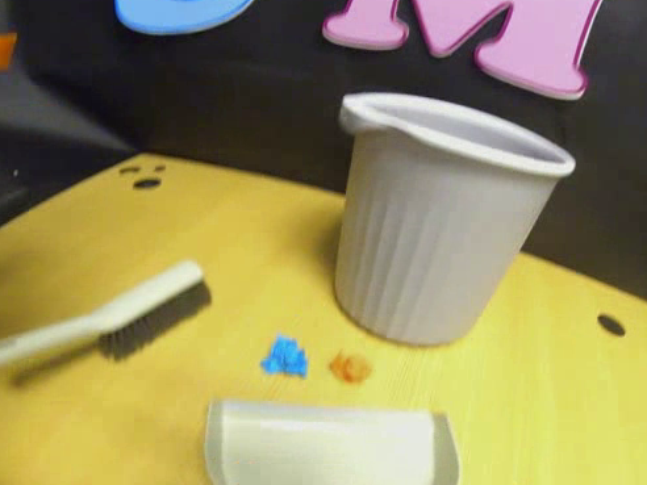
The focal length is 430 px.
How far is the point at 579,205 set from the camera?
571mm

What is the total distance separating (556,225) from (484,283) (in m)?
0.316

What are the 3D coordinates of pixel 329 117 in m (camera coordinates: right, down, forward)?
(0.005, -0.232, 0.657)

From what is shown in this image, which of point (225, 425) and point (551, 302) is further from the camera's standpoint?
point (551, 302)

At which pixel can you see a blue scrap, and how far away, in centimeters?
(284, 358), 38.2 centimeters

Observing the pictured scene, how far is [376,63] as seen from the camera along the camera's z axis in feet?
1.851

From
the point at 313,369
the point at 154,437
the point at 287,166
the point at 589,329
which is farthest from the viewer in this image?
the point at 287,166

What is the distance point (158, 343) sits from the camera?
398 millimetres

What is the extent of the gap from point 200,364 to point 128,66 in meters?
0.667

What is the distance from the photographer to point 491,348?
449mm

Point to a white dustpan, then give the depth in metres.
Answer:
(329, 465), 0.287 metres

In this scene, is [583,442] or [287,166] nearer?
[583,442]

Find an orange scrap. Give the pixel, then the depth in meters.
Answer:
(349, 367), 0.382 meters

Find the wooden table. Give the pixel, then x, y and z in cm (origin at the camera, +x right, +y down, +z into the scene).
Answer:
(50,472), at (-23.5, 19.0, 24.1)

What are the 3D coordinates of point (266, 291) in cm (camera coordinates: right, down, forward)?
(-6.9, 6.5, 50.1)

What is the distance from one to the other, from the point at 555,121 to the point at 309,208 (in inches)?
16.81

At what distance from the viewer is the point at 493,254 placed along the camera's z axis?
0.367m

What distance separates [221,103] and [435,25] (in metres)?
0.385

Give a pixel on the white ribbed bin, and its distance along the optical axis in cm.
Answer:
[445,222], 34.9 cm

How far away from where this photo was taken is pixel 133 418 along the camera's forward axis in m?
0.310

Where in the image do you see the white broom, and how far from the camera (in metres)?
[96, 321], 0.338 metres

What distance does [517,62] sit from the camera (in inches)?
18.75

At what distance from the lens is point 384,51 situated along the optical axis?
21.55 inches
